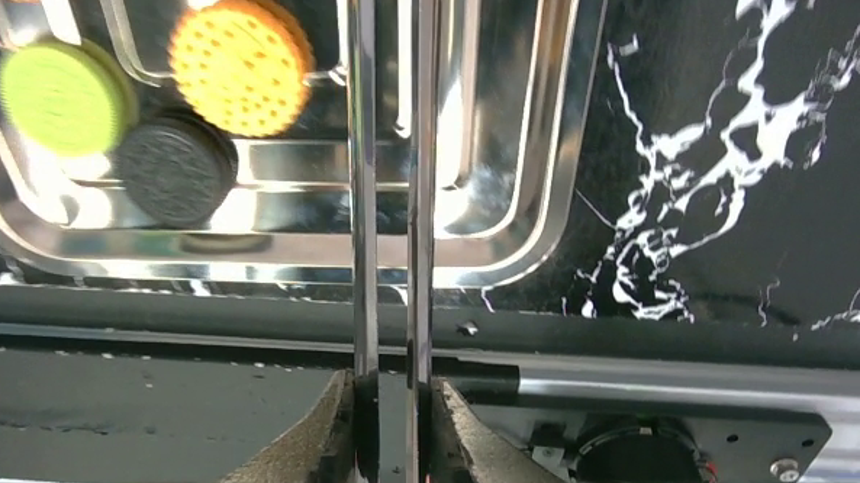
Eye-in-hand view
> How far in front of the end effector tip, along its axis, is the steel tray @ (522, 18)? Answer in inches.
4.9
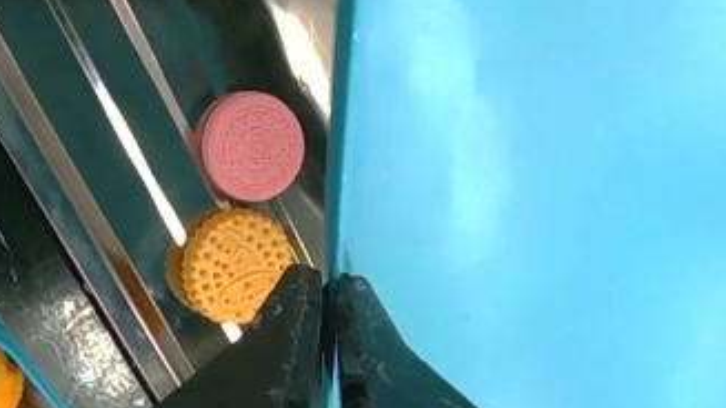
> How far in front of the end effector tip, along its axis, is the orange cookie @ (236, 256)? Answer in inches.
4.8
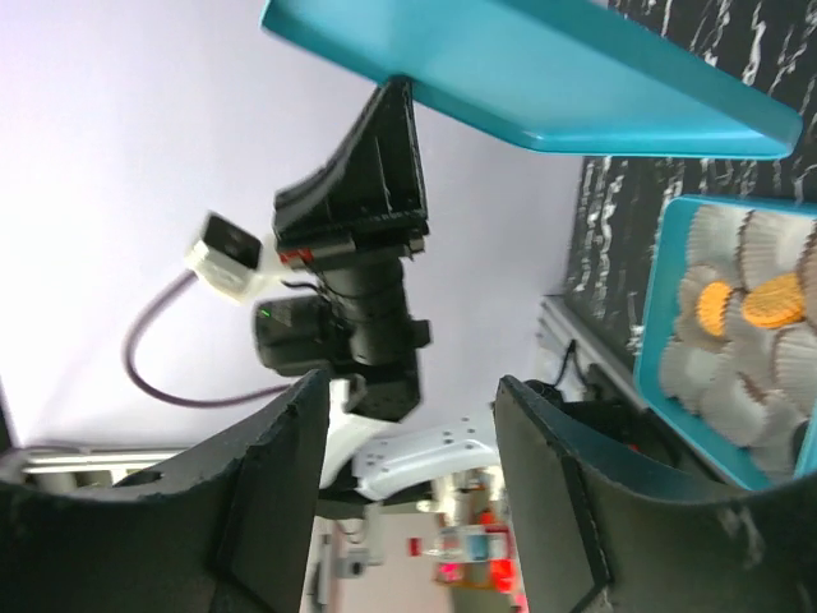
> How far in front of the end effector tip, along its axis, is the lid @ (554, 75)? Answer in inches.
4.7
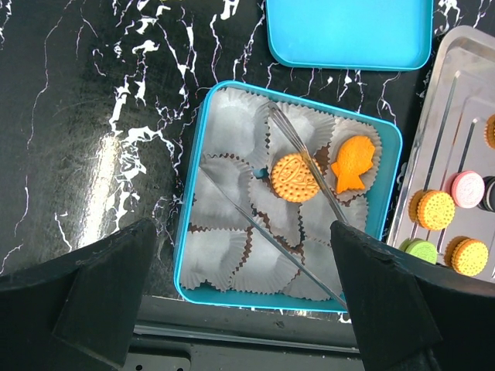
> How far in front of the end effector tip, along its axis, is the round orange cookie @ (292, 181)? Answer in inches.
4.2
